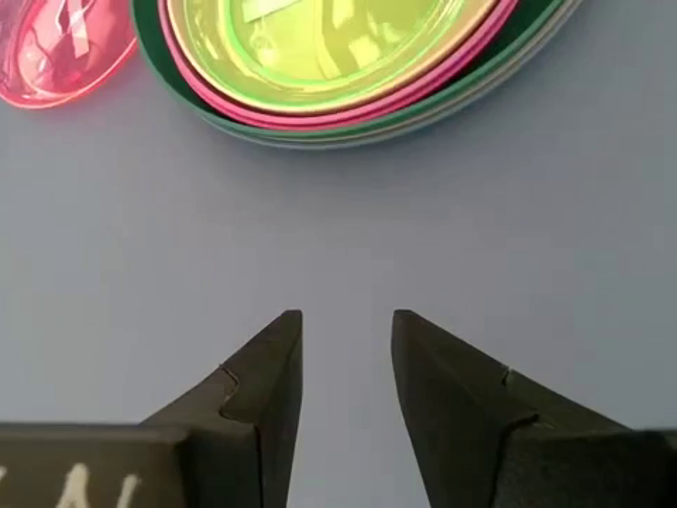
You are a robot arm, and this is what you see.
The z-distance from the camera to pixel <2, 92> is 321 mm.
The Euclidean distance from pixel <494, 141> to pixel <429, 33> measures 60 mm.
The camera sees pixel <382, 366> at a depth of 213 mm.
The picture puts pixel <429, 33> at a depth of 202 mm.
